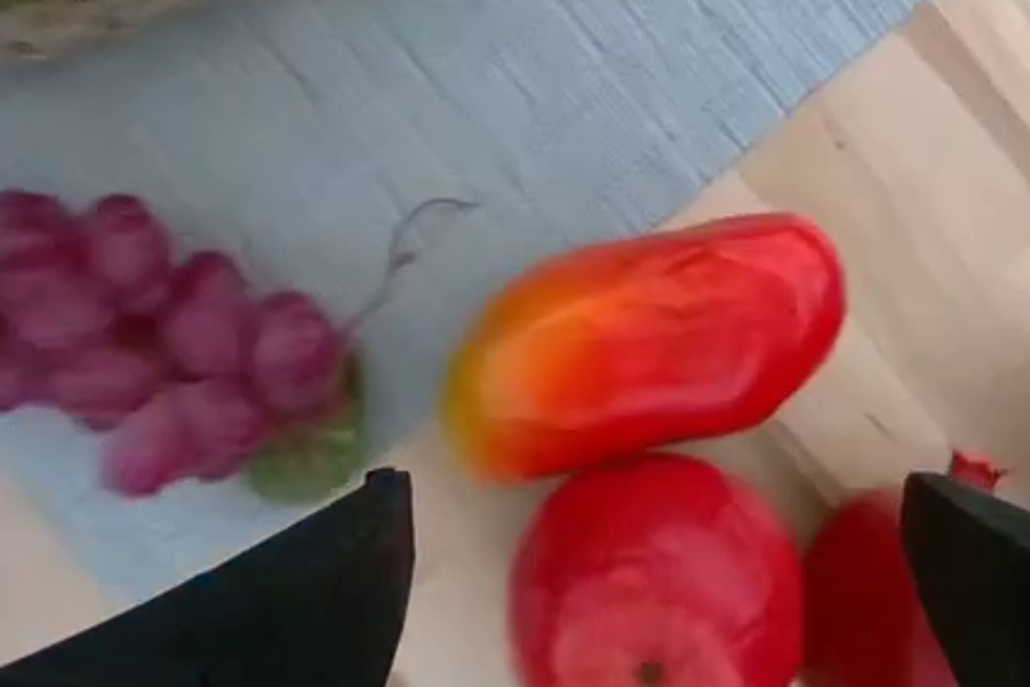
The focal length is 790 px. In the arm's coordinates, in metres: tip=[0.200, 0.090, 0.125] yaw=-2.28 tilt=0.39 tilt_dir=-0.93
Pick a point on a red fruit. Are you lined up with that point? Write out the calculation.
Red fruit: pixel (659, 564)
Spot straight below the gripper: (608, 447)
Offset right in the image ≈ 0.011 m
Offset up in the image ≈ -0.026 m
Image right, in the arm's axes = (cos(yaw), sin(yaw)) = (cos(-2.28), sin(-2.28)) = (-0.651, -0.759)
Image up, in the arm's axes = (-sin(yaw), cos(yaw)) = (0.759, -0.651)
Move = offset right × image right + offset up × image up = 0.011 × (-0.651, -0.759) + (-0.026) × (0.759, -0.651) = (-0.027, 0.009) m
Goal = tip + move = (0.200, 0.090) + (-0.027, 0.009) = (0.173, 0.099) m
Length of the move = √((-0.027)² + 0.009²) = 0.028 m
Lined up (within 0.02 m)? 0.028 ≥ 0.02, so no
